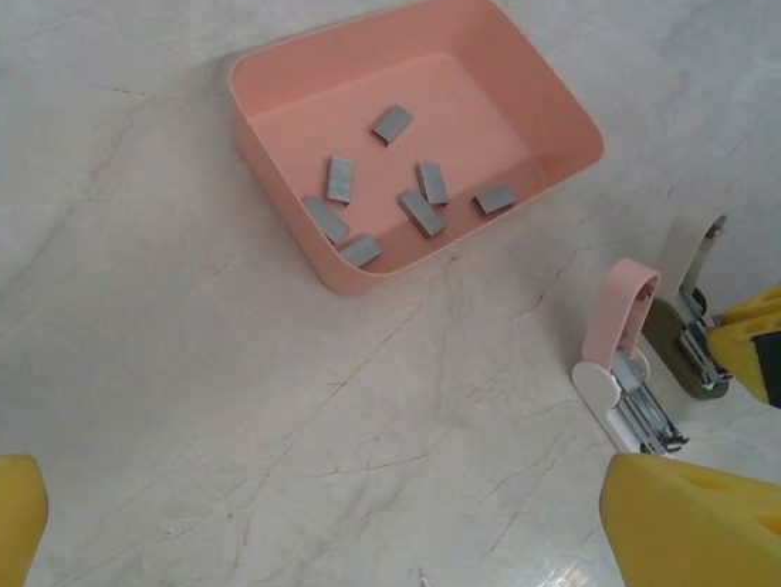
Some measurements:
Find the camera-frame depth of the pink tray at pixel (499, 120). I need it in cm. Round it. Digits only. 35
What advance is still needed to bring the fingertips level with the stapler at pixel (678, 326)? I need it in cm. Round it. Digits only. 19
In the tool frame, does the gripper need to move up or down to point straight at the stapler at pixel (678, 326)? down
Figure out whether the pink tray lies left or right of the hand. right
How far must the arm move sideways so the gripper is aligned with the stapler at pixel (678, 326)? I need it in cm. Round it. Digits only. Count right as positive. 19
